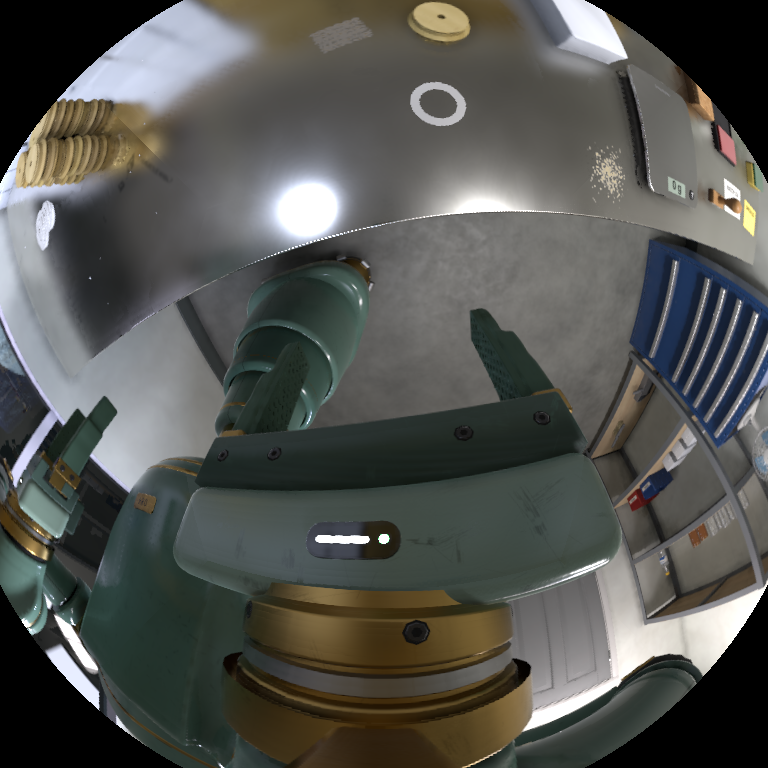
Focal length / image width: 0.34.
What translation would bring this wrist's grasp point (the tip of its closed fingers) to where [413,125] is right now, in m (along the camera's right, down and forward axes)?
(0.031, -0.245, 0.027)

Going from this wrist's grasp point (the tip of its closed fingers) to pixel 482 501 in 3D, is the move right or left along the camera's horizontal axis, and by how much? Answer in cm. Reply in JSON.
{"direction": "right", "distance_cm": 1.9}

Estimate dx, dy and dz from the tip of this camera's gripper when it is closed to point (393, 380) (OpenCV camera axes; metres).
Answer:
(0.049, 0.008, 1.215)

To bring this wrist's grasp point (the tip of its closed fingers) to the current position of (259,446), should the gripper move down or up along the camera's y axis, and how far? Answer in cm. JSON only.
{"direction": "down", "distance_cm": 4.5}

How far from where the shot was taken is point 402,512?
4.7cm

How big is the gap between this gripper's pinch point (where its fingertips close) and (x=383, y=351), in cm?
111.0

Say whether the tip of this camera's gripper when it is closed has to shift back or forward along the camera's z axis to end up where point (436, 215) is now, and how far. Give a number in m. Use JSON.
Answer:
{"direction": "forward", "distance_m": 0.095}

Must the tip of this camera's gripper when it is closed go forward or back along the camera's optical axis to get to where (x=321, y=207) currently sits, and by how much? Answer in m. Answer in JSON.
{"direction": "forward", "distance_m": 0.090}

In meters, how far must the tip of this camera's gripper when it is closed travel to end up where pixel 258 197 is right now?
0.252

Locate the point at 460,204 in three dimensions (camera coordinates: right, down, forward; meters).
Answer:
(0.085, -0.200, 0.235)

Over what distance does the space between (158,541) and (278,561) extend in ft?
1.023

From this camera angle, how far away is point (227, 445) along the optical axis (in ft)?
0.238

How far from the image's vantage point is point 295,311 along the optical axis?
0.612 metres

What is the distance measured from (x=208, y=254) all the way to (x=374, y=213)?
225mm

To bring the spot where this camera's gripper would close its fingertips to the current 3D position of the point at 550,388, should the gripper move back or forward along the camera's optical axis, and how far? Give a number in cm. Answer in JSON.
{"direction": "back", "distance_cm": 7.2}

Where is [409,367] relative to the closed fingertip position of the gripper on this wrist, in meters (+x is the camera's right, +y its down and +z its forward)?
(0.128, -0.057, 1.160)

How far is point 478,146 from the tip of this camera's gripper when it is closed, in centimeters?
25.6

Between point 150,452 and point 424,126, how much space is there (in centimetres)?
126.4

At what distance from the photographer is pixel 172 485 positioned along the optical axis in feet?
0.769

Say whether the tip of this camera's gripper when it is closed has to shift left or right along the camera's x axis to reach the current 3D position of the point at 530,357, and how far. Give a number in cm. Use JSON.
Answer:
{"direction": "right", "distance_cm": 5.9}
